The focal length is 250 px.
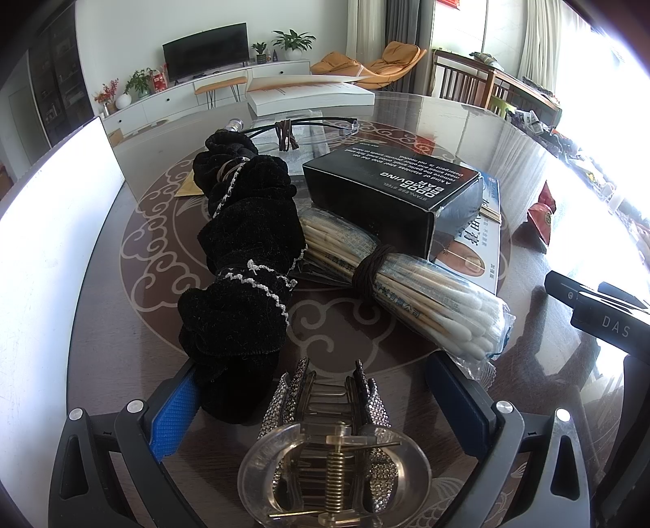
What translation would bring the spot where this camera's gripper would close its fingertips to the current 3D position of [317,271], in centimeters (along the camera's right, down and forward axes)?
(0.0, -4.0, 0.4)

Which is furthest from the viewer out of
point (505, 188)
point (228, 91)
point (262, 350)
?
point (228, 91)

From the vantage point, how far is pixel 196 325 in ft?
0.281

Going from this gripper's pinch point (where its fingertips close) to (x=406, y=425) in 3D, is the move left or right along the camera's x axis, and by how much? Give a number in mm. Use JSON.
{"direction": "right", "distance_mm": 42}

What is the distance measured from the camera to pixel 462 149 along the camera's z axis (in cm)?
27.0

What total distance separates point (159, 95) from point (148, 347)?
115.71 inches

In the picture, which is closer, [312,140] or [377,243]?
[377,243]

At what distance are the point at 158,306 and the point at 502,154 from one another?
480 mm

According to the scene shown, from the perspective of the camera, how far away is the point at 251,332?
3.45 inches

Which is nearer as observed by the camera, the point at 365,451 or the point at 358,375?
the point at 365,451

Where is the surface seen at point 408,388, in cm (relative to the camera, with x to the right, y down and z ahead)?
(4.4, 5.2, 10.9)

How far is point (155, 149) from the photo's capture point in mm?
287

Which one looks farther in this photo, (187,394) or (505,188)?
(505,188)

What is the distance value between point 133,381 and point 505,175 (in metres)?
0.428

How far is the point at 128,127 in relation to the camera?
1.750m

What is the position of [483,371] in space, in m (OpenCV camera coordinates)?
(0.075, 0.041, 0.091)

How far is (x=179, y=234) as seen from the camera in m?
0.171

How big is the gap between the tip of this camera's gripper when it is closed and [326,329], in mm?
12

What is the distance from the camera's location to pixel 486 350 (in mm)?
85

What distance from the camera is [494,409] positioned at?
6.2 centimetres

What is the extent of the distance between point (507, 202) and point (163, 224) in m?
0.336

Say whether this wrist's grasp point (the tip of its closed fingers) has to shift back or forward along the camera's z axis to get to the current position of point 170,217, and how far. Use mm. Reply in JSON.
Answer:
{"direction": "forward", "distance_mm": 53}

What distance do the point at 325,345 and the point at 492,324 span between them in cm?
8.0

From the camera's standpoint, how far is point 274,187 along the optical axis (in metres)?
0.133

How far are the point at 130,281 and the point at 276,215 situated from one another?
0.123 metres

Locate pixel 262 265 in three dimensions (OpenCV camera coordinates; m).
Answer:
(-0.023, -0.007, 0.103)

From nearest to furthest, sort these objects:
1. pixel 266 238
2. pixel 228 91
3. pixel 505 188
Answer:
pixel 266 238 < pixel 505 188 < pixel 228 91
